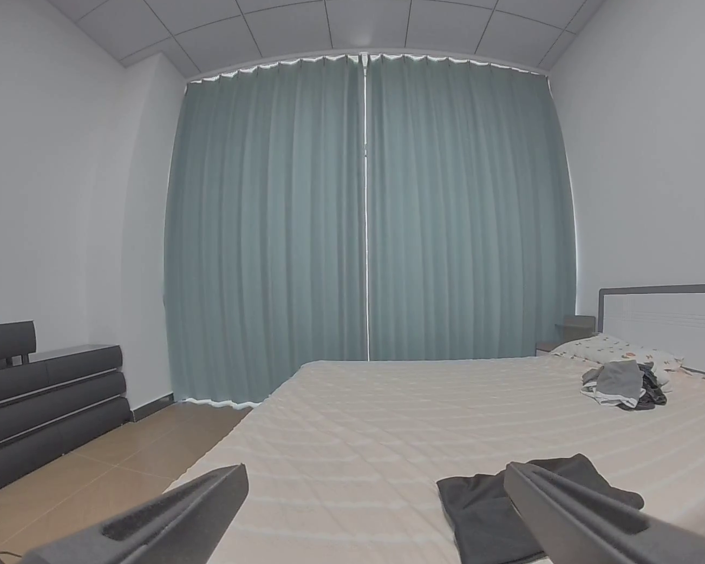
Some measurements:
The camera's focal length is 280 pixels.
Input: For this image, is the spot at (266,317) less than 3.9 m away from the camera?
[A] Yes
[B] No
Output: [A]
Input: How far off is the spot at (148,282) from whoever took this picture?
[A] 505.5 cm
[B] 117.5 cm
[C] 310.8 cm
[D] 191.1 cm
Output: [D]
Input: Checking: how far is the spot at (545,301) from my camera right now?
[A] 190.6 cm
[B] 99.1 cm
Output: [A]
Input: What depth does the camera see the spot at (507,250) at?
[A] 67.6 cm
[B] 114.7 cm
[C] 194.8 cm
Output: [C]
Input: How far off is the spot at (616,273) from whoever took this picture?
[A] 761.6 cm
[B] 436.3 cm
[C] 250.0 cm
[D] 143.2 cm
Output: [D]
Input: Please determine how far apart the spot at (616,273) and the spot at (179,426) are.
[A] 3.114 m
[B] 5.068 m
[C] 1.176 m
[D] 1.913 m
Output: [A]
